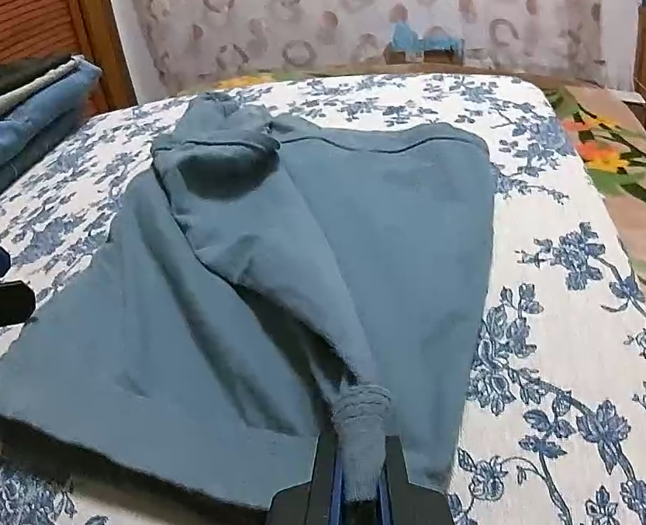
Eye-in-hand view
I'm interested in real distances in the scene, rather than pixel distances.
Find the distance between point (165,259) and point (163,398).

Around 8.1 centimeters.

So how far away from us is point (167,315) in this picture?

Around 20.9 centimeters.

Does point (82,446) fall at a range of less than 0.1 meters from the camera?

No.

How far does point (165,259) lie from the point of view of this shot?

Around 23.3 centimeters.

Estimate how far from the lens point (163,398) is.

Around 17.5 centimeters.

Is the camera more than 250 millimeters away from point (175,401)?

No.

